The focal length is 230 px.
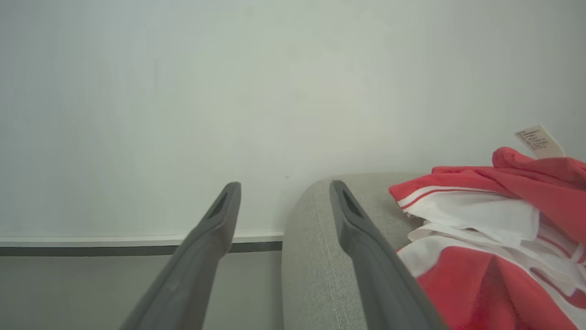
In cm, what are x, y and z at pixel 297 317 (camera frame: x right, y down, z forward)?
(0.4, 14.7, 24.3)

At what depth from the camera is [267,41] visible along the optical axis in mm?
346

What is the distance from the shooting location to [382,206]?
0.935 feet

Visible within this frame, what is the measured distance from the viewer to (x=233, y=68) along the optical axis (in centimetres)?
36.1

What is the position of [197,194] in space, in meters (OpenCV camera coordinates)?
(-0.209, 0.025, 0.485)

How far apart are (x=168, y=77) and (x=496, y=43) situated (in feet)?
1.825

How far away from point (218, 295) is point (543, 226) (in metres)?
0.545

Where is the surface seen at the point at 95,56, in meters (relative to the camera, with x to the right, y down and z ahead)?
(-0.307, -0.196, 0.332)

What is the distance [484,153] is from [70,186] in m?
0.889

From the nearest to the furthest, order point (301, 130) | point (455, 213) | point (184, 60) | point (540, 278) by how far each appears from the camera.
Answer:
point (540, 278), point (455, 213), point (184, 60), point (301, 130)

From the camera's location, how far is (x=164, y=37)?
1.083 feet

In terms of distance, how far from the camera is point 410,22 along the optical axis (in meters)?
0.347

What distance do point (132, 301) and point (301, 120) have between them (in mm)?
529

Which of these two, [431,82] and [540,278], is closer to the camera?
[540,278]

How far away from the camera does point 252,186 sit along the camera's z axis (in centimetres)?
48.7

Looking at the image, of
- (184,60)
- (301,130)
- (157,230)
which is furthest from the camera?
(157,230)

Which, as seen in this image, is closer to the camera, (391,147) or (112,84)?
(112,84)

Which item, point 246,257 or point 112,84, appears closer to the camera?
point 112,84

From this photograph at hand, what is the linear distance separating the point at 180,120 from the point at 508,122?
65.0 centimetres

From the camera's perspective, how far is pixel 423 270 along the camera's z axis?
0.552 feet

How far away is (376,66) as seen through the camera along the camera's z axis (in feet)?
1.242

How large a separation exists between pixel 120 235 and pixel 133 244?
1.47 inches

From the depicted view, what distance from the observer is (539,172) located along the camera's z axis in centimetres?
16.9
